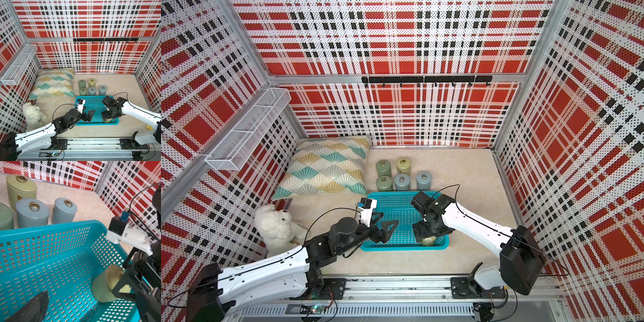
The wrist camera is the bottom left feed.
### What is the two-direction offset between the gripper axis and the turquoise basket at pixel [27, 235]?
Left by 12.9 cm, then up by 1.2 cm.

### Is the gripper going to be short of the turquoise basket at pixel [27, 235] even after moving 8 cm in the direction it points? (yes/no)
Yes.

